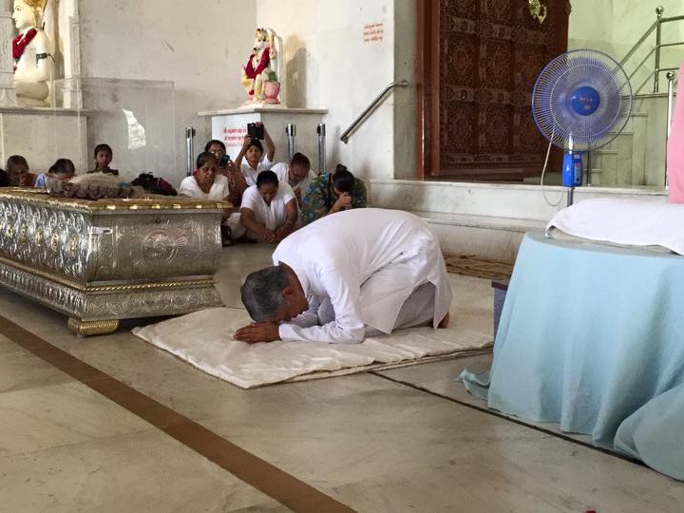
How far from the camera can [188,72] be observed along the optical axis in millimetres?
11244

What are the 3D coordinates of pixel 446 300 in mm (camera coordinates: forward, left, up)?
(4492, -524, -220)

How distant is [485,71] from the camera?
9.81 metres

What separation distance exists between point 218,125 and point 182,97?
2.48ft

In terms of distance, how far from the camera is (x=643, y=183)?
8895mm

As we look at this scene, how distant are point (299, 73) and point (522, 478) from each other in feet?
28.6

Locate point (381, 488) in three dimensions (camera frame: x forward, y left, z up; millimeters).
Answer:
(2512, -110, -648)

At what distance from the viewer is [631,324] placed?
2.68 meters

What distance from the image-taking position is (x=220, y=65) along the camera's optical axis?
1149 cm

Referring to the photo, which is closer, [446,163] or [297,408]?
[297,408]

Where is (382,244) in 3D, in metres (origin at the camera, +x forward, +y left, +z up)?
(4.25, -0.19, 0.06)

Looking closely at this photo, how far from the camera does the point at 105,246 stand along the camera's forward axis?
454 centimetres

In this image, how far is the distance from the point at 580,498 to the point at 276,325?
200 centimetres

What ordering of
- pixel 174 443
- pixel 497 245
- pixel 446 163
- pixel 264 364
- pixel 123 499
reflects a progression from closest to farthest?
pixel 123 499
pixel 174 443
pixel 264 364
pixel 497 245
pixel 446 163

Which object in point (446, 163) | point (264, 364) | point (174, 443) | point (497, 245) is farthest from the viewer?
point (446, 163)

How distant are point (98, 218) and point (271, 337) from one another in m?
1.11

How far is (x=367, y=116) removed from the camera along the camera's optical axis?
9.73 m

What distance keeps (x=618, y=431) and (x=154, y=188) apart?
6.83 m

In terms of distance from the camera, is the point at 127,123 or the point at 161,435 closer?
the point at 161,435

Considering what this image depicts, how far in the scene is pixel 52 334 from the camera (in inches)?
184

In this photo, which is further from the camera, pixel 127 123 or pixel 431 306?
pixel 127 123

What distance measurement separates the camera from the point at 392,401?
11.1 feet

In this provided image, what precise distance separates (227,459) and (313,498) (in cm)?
43
